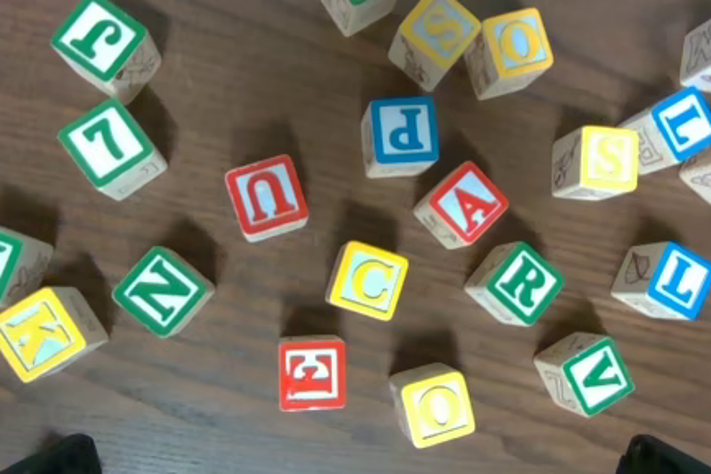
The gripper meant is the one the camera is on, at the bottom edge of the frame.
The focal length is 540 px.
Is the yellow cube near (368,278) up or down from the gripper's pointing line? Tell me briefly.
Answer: It's down in the gripper's frame.
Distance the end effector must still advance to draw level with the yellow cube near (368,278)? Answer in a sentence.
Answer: The axial distance from the jaws to the yellow cube near (368,278) is 14.5 centimeters.
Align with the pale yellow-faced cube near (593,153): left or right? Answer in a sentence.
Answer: The side of the gripper that the pale yellow-faced cube near (593,153) is on is the right.
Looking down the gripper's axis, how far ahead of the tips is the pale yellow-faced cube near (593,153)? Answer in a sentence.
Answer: The axial distance from the jaws to the pale yellow-faced cube near (593,153) is 18.7 centimeters.
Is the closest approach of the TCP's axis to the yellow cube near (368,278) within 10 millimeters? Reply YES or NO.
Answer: NO.
